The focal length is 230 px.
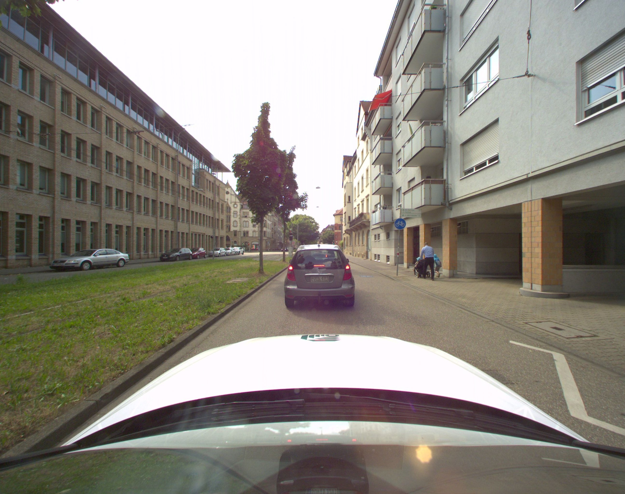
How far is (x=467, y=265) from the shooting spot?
11.8 meters

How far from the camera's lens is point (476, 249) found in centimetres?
1123

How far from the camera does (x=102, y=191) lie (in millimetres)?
21434

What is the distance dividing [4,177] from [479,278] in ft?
92.4

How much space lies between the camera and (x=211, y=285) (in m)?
8.46

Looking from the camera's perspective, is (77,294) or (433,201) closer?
(77,294)

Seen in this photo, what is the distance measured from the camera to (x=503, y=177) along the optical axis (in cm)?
791

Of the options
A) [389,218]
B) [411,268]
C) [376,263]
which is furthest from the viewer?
[376,263]

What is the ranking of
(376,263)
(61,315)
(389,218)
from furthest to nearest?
(376,263), (389,218), (61,315)

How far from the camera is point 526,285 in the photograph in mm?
7079

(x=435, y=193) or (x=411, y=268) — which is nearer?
(x=435, y=193)

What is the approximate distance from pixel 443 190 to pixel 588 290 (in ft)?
20.8

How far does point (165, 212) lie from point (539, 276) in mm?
36621

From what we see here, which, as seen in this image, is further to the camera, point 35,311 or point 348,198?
point 348,198

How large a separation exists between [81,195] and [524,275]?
114 feet

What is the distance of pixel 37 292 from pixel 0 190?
13.9 meters

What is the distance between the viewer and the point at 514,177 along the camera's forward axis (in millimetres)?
7477

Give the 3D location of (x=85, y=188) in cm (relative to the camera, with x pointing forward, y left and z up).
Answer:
(2010, 1992, 486)

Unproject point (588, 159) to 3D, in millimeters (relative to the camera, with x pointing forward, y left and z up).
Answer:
(5505, -6394, 1994)

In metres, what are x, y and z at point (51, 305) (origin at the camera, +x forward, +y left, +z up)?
(5.81, 6.59, -1.48)

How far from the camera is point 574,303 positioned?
5740mm

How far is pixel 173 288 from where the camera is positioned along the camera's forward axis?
331 inches

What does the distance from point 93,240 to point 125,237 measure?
3663mm
